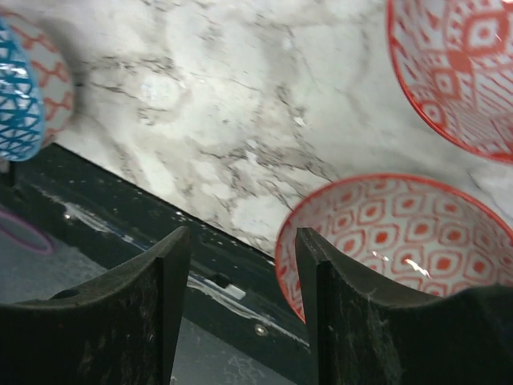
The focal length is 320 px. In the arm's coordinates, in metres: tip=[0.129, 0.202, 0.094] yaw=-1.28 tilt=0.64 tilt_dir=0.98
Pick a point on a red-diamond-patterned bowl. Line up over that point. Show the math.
Red-diamond-patterned bowl: pixel (412, 228)
Going straight down, the gripper lands at: (297, 177)
Error right in the picture ≈ 0.076 m
Error up in the picture ≈ -0.021 m
Picture right, in the arm's axes = (cos(yaw), sin(yaw)) = (cos(-1.28), sin(-1.28)) = (0.287, -0.958)
Picture up, in the arm's axes = (-sin(yaw), cos(yaw)) = (0.958, 0.287)
Move = error right × picture right + error up × picture up = 0.076 × (0.287, -0.958) + (-0.021) × (0.958, 0.287) = (0.002, -0.079) m
New position = tip + move = (0.129, 0.202) + (0.002, -0.079) = (0.131, 0.123) m
Distance to move = √(0.002² + (-0.079)²) = 0.079 m
Lined up already (within 0.02 m)? 0.079 ≥ 0.02, so no
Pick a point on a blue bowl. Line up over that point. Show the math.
Blue bowl: pixel (14, 63)
Going straight down, the gripper lands at: (297, 177)
Error right in the picture ≈ -0.172 m
Error up in the picture ≈ 0.073 m
Picture right, in the arm's axes = (cos(yaw), sin(yaw)) = (cos(-1.28), sin(-1.28)) = (0.287, -0.958)
Picture up, in the arm's axes = (-sin(yaw), cos(yaw)) = (0.958, 0.287)
Move = error right × picture right + error up × picture up = -0.172 × (0.287, -0.958) + 0.073 × (0.958, 0.287) = (0.021, 0.186) m
New position = tip + move = (0.129, 0.202) + (0.021, 0.186) = (0.150, 0.388) m
Distance to move = √(0.021² + 0.186²) = 0.187 m
Lined up already (within 0.02 m)? 0.187 ≥ 0.02, so no
